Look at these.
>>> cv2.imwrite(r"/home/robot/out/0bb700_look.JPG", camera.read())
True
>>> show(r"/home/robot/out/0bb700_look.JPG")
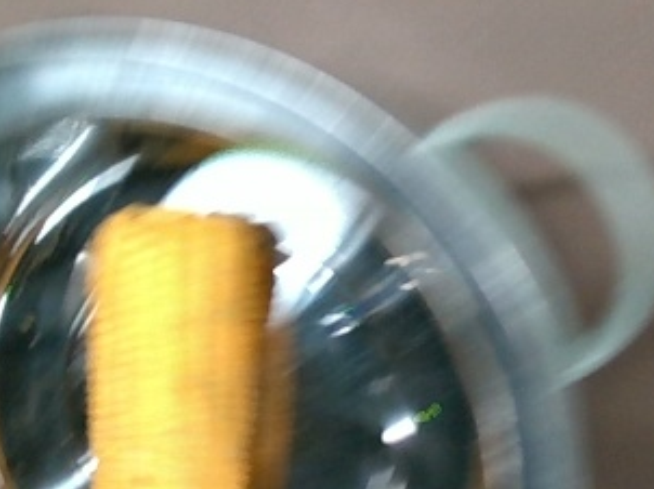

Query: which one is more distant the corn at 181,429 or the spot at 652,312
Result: The spot at 652,312
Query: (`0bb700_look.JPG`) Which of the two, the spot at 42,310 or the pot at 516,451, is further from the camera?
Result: The spot at 42,310
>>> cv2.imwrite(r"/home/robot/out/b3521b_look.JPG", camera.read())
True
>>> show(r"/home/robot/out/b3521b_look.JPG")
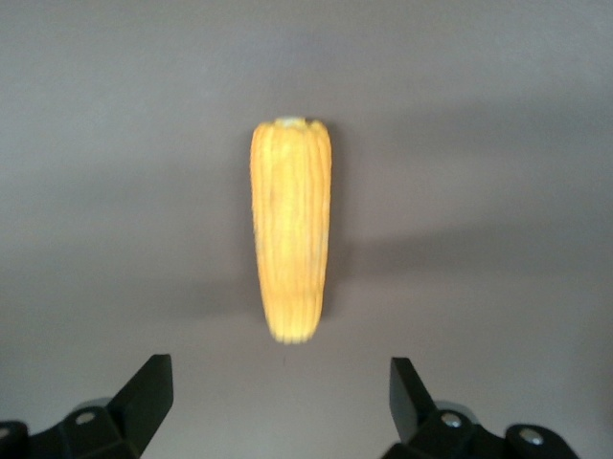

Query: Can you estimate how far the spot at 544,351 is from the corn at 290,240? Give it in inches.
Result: 9.0 inches
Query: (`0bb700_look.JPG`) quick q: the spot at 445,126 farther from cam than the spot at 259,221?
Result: Yes
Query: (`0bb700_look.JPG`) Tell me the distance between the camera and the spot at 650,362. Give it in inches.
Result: 12.1 inches
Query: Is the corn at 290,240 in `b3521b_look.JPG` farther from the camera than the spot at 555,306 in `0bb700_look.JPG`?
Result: No
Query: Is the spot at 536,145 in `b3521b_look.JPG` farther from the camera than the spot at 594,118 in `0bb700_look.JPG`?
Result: No
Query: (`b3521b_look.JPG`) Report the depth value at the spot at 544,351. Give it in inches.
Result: 11.6 inches
